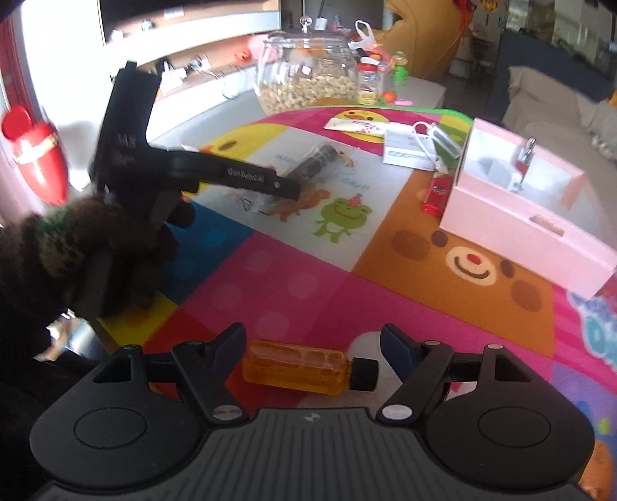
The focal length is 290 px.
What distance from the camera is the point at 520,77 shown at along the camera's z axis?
1.235 m

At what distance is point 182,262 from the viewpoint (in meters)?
0.239

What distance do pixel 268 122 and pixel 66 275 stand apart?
386 millimetres

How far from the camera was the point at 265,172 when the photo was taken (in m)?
0.207

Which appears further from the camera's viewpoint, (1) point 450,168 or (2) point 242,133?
(2) point 242,133

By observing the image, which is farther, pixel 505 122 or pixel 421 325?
pixel 505 122

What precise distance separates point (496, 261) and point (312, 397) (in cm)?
21.3

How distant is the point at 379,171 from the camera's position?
1.106 feet

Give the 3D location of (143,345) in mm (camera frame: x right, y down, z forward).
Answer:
(-127, 65, 184)

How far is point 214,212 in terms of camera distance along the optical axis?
0.283 meters

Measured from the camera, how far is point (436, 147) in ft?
1.218

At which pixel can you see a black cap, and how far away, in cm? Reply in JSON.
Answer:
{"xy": [364, 374], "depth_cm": 14.3}

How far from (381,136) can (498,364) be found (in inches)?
15.29

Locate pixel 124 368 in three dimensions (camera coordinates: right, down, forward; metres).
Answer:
(-0.058, 0.034, 0.071)

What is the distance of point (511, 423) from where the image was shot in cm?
4.3

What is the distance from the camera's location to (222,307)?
0.689 feet

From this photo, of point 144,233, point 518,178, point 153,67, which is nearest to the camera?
point 144,233

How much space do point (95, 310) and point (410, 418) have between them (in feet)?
0.662
